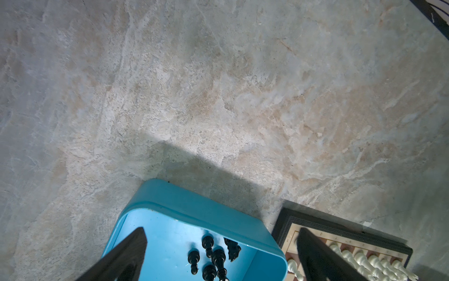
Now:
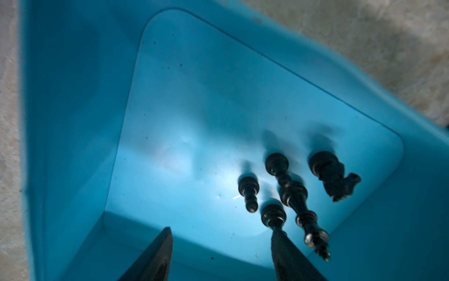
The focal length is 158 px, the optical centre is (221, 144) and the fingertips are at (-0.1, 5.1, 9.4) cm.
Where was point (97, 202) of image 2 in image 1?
out of view
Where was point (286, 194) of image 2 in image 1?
[214, 258]
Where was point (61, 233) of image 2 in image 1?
out of view
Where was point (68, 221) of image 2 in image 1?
out of view
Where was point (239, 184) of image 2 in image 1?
[188, 256]
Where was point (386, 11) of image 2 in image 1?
[242, 176]
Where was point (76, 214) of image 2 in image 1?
out of view
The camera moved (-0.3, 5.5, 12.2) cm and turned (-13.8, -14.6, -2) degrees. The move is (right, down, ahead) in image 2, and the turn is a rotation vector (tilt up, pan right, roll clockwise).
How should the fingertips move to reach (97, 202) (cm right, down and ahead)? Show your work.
Match in image 1: out of view, so can't triangulate
Depth: about 11.6 cm
Right of the camera: about -9.1 cm
Down from the camera: about 3.9 cm
Offset = (right, down, depth) - fingertips = (-9.1, 3.9, 11.6) - (-0.1, 5.1, 9.4) = (-9.0, -1.2, 2.2) cm
Between the fingers? no
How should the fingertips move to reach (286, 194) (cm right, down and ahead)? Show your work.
Match in image 1: (214, 258)
Lens distortion: small
Without the rotation = (214, 258) rotated by (13.8, 14.6, 2) degrees = (250, 210)
Disparity in x = 250 - 286 = -36 px
Pixels from centre = 250 - 221 = 29 px
Depth = (focal length * move right - pixels from centre * move ahead) / disparity = (158 * (-0.3) - 29 * 12.2) / (-36) = (-47.4 - 353.8) / (-36) = -401.2 / (-36) = 11.1 cm
Right of the camera: about 4.6 cm
Down from the camera: about 3.3 cm
Offset = (right, down, depth) - fingertips = (4.6, 3.3, 11.1) - (-0.1, 5.1, 9.4) = (4.7, -1.8, 1.7) cm
Between the fingers? no
